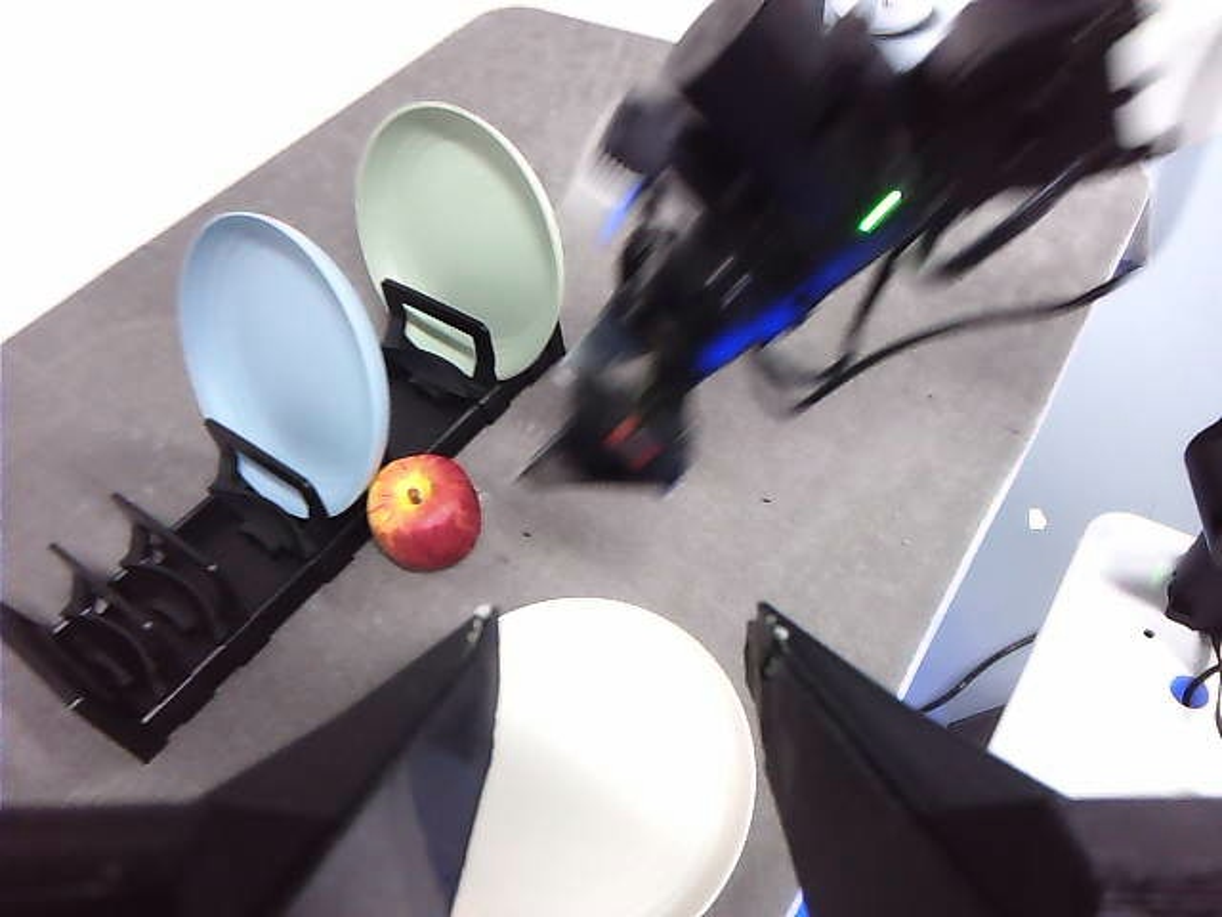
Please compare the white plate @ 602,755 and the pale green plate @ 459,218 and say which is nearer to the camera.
the white plate
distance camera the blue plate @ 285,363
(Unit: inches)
22.5 in
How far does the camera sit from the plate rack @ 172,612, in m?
0.550 m
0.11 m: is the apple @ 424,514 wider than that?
no
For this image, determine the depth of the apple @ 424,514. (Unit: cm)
53.6 cm
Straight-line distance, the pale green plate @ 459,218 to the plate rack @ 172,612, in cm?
33.2 cm
